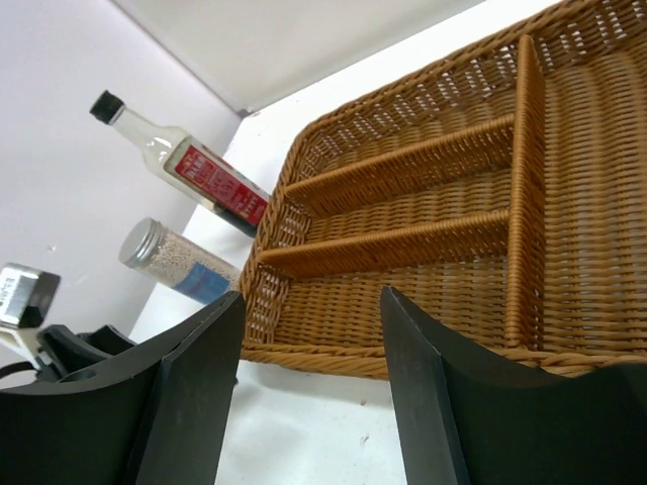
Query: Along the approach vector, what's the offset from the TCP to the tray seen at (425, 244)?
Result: 4.4 in
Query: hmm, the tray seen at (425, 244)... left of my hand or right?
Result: right
